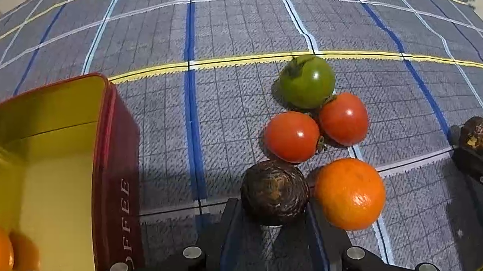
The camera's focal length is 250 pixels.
width of the dark round fruit near [274, 191] in scene - 1.3 in
width of the green fruit near [308, 80] - 1.3 in
the orange fruit near [350, 189] range from camera - 4.5 in
